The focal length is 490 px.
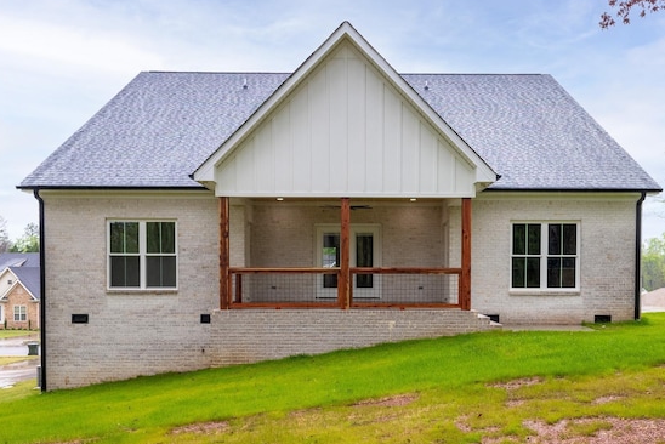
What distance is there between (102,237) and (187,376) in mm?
4468

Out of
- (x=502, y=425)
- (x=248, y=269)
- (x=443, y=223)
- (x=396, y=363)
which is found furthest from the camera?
(x=443, y=223)

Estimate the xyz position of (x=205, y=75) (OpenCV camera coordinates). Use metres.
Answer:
(-4.81, -5.57, 18.76)

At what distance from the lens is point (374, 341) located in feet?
39.8

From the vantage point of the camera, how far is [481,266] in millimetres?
13631

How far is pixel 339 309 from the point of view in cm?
1218

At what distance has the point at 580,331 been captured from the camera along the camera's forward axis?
11.8 metres

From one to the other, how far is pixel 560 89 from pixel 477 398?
14089 mm

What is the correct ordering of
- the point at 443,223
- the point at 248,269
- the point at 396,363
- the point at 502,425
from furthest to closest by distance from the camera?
the point at 443,223
the point at 248,269
the point at 396,363
the point at 502,425

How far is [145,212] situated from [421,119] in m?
7.85

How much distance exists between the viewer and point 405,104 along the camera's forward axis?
465 inches

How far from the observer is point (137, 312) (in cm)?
1372

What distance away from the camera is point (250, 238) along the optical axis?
14748mm

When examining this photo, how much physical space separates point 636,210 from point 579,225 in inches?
65.1

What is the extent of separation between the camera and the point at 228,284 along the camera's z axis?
40.3 ft

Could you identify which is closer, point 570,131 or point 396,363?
point 396,363

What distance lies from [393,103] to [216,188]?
4.76 meters

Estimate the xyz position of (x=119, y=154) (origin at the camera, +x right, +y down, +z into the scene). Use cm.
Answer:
(-618, -197, 1452)

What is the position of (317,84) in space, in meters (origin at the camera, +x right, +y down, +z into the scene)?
(-0.36, -3.35, 11.88)

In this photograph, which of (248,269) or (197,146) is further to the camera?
(197,146)

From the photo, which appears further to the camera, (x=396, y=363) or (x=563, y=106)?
(x=563, y=106)

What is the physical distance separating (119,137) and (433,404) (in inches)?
489

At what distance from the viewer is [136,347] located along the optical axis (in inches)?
539
